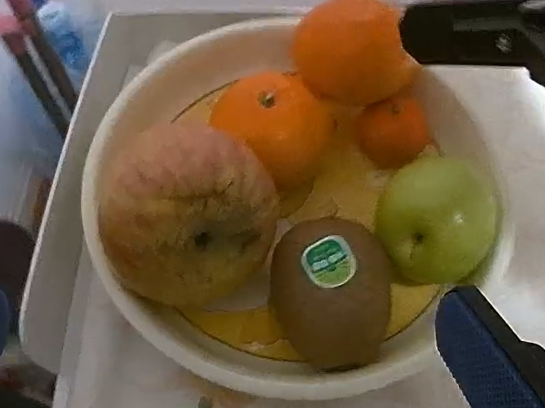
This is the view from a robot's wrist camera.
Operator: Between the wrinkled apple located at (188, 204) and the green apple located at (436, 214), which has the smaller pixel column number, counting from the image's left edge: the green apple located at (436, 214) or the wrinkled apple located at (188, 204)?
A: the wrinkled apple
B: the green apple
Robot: A
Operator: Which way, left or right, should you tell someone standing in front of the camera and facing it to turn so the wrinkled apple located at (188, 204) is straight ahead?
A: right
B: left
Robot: A
